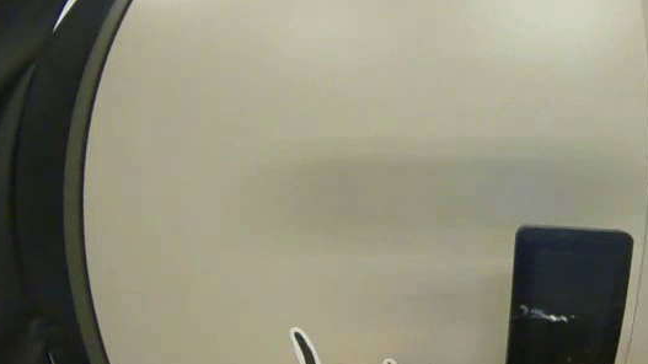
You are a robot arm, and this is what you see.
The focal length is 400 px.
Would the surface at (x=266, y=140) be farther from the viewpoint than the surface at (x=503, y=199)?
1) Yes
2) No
1
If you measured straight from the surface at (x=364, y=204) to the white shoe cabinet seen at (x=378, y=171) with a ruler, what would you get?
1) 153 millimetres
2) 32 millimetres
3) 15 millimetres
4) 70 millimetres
3
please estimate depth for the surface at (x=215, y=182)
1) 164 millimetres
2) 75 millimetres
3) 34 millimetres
1
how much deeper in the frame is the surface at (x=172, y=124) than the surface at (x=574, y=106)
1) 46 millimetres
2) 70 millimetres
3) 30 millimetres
1
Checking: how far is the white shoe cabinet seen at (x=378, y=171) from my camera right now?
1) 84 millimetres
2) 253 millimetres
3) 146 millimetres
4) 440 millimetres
3
